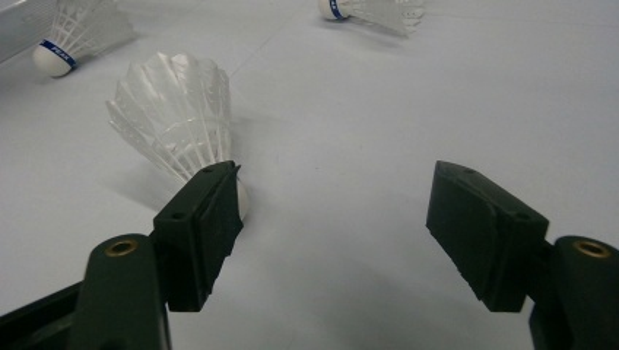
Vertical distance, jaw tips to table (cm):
3
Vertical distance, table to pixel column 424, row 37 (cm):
0
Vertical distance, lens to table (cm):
12
